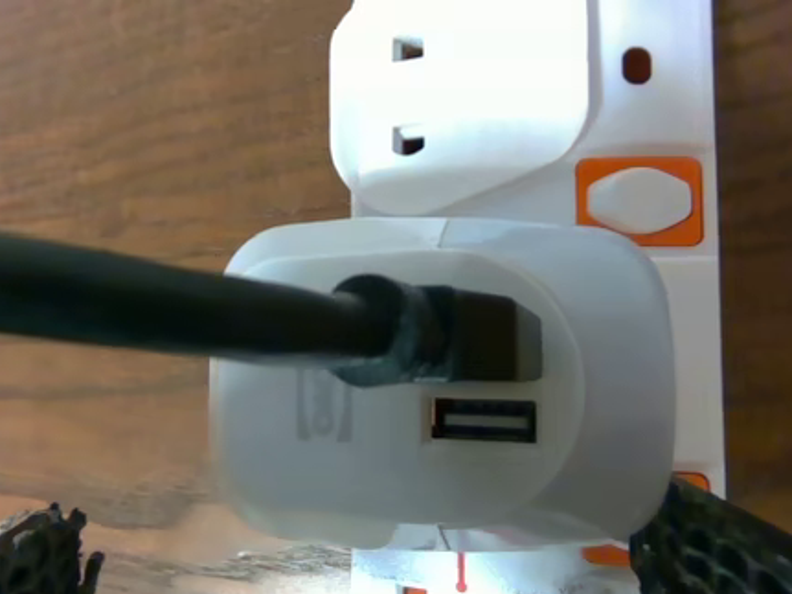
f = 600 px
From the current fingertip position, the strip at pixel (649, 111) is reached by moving 55 millimetres to the right, 63 millimetres up and 37 millimetres forward.
